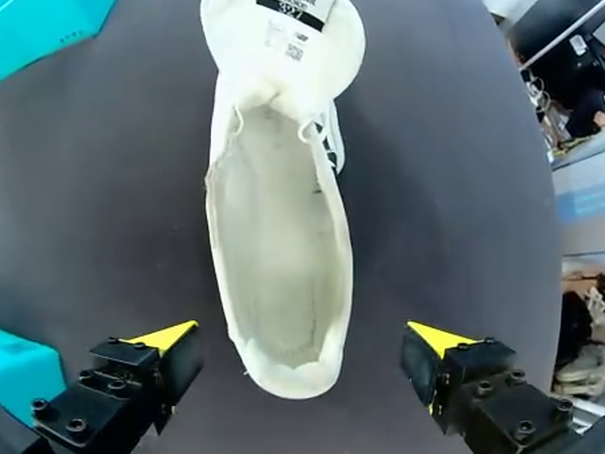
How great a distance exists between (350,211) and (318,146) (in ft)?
0.346

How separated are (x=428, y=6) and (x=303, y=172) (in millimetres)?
357

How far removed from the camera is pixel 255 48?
0.121 m

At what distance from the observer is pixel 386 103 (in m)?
0.267

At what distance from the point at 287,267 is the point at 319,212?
0.166 feet

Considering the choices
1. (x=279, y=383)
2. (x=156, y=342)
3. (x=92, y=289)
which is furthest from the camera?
(x=92, y=289)

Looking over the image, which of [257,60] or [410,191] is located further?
[410,191]

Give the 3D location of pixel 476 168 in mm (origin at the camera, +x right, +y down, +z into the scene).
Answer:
(195, -64, 270)

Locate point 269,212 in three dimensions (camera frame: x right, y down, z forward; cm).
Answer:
(-2.6, -1.1, 22.3)

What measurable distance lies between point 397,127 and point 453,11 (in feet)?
0.943

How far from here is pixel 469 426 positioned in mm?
48

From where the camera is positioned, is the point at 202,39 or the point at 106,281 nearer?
the point at 106,281

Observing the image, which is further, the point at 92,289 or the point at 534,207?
the point at 534,207

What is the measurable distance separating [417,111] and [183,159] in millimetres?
245

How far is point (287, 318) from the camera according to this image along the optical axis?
221 mm

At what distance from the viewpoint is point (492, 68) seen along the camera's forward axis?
29.6cm

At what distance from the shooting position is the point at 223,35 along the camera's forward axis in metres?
0.108

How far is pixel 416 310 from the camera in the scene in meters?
0.245

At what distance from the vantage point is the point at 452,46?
292 mm

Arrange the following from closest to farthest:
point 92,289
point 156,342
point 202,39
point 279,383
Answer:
point 156,342
point 279,383
point 92,289
point 202,39

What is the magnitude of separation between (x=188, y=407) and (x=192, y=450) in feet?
0.189

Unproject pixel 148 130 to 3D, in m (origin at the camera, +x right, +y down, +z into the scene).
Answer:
(-0.154, -0.096, 0.241)

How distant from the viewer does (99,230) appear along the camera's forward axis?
0.225m
